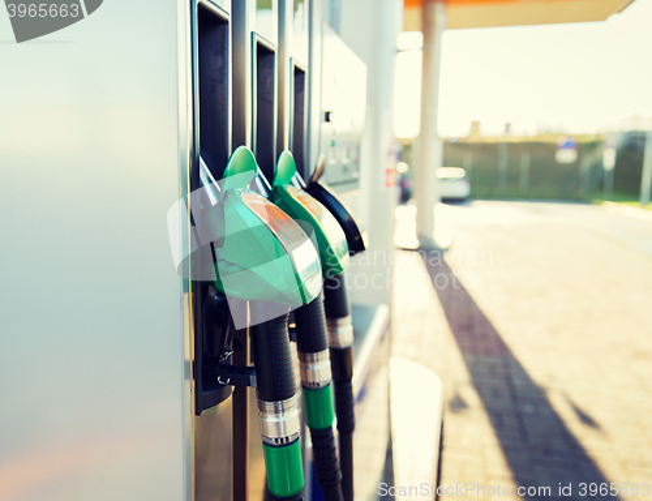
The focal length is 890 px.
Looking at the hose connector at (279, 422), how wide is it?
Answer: Something like 1.8 inches.
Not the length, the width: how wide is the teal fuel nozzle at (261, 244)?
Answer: The teal fuel nozzle at (261, 244): about 4.1 inches.
